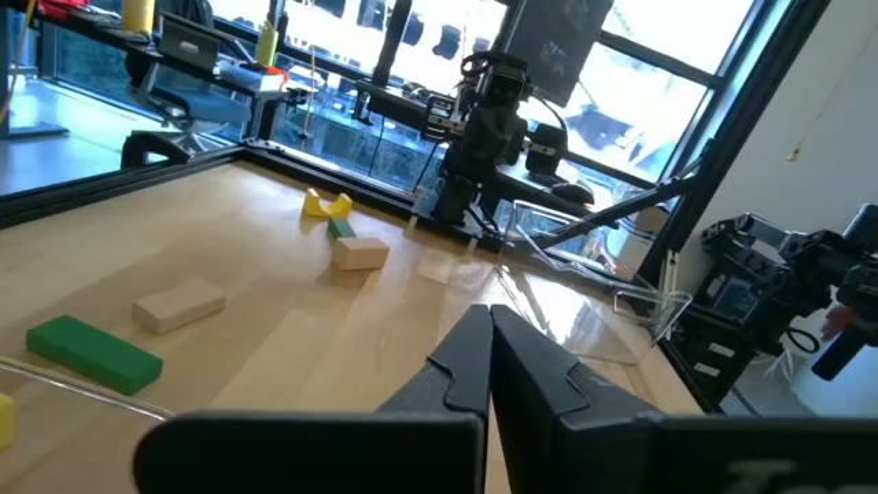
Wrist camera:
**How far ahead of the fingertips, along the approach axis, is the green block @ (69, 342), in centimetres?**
14.5

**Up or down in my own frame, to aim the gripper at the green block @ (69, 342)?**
down

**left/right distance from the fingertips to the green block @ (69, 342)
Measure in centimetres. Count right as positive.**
-24.9

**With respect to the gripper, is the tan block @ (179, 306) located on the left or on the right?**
left

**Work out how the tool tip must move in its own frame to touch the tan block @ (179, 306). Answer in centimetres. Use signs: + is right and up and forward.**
(-21.9, -10.4, 21.4)

